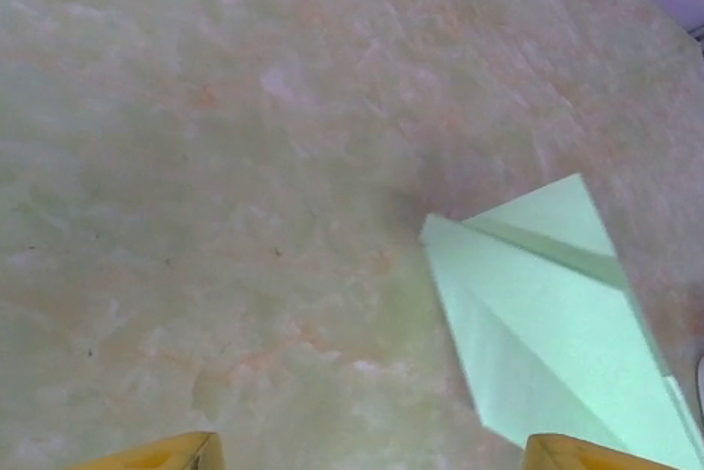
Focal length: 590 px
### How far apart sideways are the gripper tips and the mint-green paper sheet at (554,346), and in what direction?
3 in to the right, roughly.

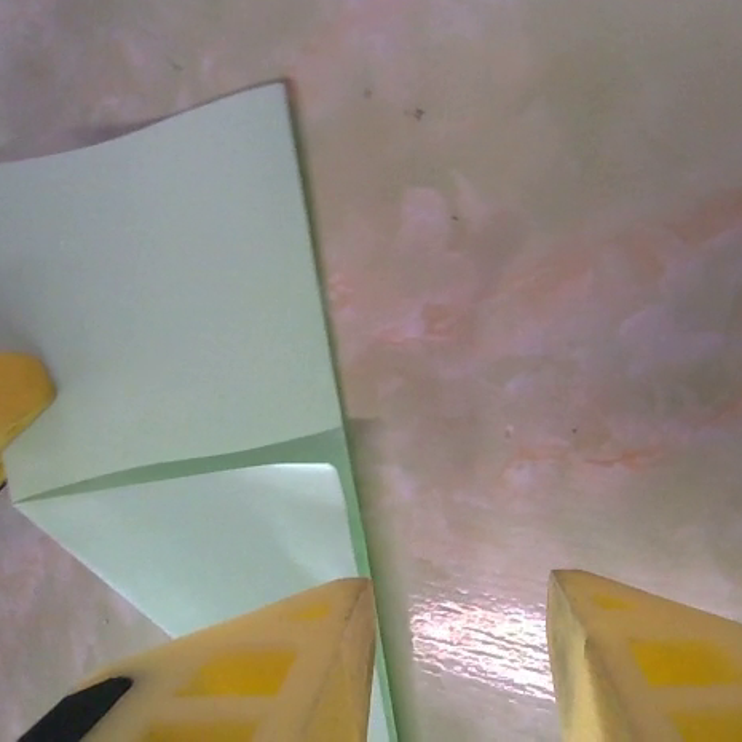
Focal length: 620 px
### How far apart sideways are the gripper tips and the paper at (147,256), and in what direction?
4 in to the left, roughly.

